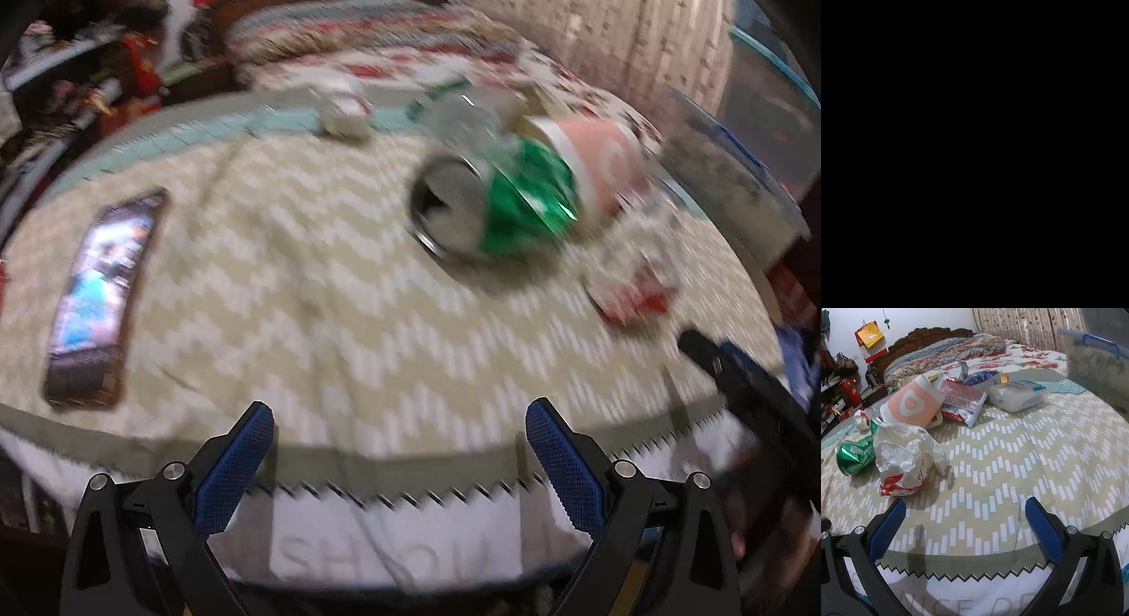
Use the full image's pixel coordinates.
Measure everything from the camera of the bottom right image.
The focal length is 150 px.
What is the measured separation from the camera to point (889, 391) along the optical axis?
1.104m

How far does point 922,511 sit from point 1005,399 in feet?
0.648

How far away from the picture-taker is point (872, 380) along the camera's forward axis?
151.7 cm

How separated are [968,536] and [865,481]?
0.556ft

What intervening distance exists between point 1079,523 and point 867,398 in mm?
2158

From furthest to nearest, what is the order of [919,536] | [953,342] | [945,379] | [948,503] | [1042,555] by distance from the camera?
[953,342], [945,379], [948,503], [919,536], [1042,555]

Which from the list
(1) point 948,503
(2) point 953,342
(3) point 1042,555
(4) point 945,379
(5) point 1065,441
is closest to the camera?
(3) point 1042,555

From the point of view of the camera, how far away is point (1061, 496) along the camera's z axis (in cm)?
11.9

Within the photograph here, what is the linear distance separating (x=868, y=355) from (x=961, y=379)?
236.5cm

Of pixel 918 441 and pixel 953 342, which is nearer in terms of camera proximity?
pixel 918 441

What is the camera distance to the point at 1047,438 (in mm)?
174

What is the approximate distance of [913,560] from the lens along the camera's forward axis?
3.88 inches

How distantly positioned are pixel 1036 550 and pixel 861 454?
22.8cm

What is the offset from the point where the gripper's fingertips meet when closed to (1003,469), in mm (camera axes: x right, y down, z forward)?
(37, -27, 24)

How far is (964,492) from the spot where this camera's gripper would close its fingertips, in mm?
14

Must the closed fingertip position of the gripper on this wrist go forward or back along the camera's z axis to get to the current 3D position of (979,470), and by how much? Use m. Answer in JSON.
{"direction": "forward", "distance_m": 0.028}

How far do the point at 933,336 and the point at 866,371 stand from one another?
114.5cm

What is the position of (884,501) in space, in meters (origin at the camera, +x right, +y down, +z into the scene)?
(-0.107, 0.047, 0.145)

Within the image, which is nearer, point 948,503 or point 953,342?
point 948,503

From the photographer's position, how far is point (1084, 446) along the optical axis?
15.4 centimetres

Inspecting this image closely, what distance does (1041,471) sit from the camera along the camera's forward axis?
0.466 ft

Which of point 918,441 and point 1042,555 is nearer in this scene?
point 1042,555

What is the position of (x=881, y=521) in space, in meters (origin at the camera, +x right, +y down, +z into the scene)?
(-0.057, 0.037, 0.071)

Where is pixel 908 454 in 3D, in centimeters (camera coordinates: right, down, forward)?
(-5.9, -0.7, 12.1)

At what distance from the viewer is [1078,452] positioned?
0.491ft

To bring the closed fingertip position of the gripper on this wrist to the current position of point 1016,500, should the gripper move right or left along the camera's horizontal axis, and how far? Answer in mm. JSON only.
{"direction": "right", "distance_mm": 45}

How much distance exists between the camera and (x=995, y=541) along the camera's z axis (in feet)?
0.344
